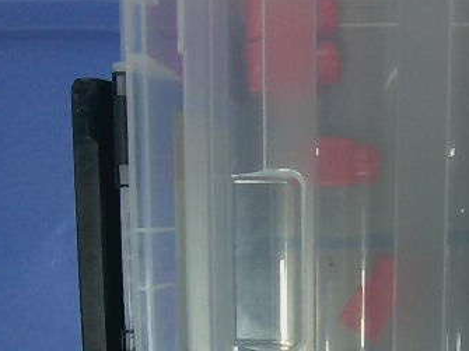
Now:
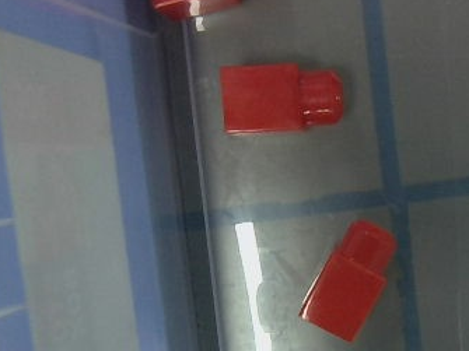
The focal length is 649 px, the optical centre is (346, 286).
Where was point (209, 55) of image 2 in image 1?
[287, 126]
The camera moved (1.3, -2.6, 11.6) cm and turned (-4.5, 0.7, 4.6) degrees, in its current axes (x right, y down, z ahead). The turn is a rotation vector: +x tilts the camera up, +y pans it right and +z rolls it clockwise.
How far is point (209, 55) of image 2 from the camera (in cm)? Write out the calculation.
Same point in image 1: (287, 126)
Lens distortion: small
With the camera's turn undone = (287, 126) rotated by (4.5, -0.7, -4.6) degrees = (263, 76)
Disparity in x = 263 − 209 = 54 px
Pixels from centre = 263 − 346 = -83 px
Depth = (focal length × move right − pixels from centre × move ahead) / disparity = (649 × 1.3 − (-83) × 11.6) / 54 = (843.7 − (-962.8)) / 54 = 1806.5 / 54 = 33.5 cm
